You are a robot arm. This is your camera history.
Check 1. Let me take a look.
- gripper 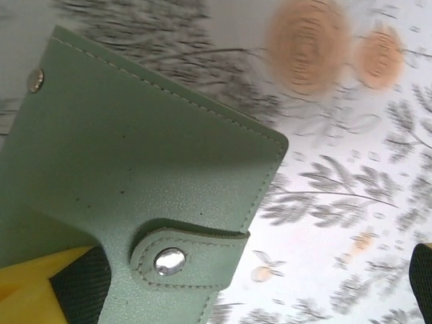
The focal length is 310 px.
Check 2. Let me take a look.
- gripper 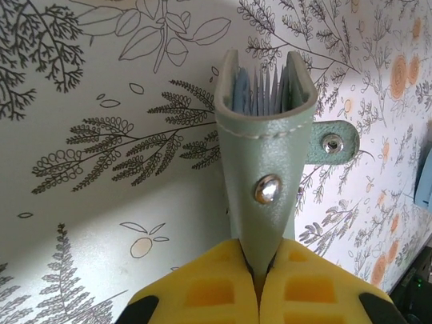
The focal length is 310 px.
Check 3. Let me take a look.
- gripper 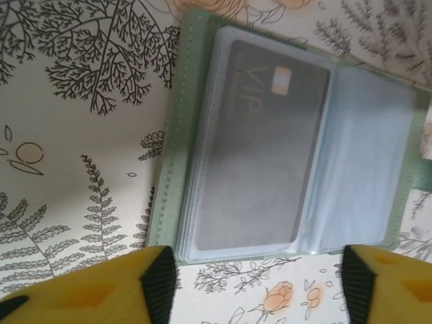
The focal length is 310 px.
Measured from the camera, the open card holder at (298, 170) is 6 inches away.
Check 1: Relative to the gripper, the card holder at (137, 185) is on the left.
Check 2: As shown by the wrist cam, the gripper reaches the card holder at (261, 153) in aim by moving up.
